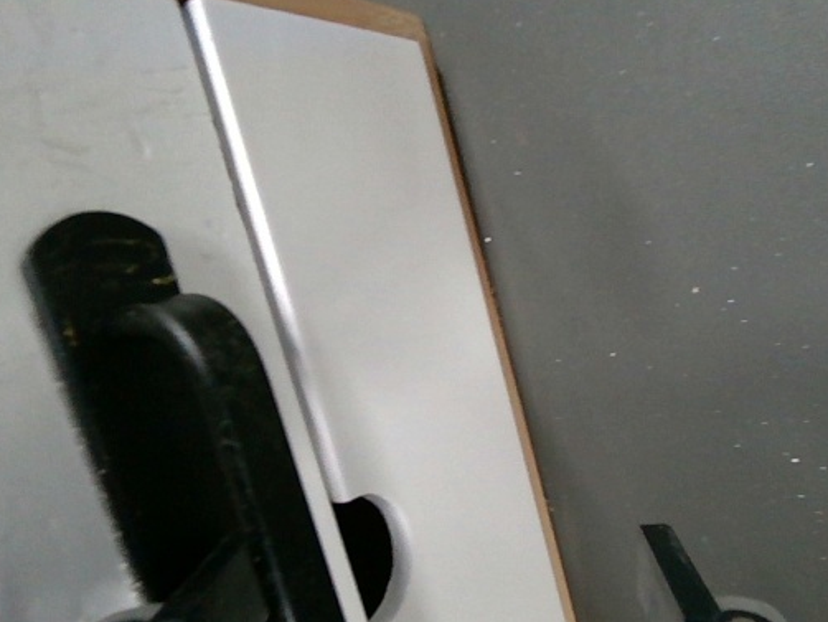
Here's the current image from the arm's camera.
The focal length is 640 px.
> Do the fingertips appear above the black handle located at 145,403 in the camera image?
no
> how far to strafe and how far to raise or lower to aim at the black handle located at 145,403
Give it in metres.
0.063m left, 0.049m up
